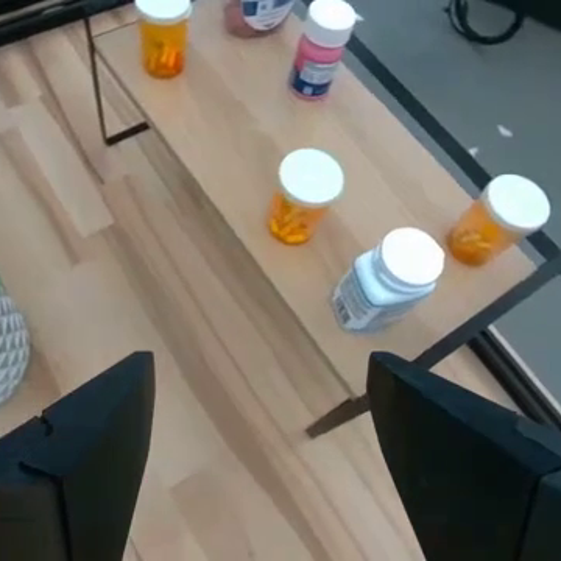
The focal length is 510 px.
**Question:** Determine the physical width of the white cap at column 515, row 200. Report lengths in millimeters.
**Answer:** 45

**Question:** Is the white bottle at column 390, row 279 more than 99 millimetres wide, edge to edge?
**Answer:** no

**Question:** For this image, determine the depth of the white cap at column 515, row 200. Report lengths in millimeters.
**Answer:** 353

**Question:** Say the depth of the white bottle at column 390, row 279. Report lengths in millimeters.
**Answer:** 308

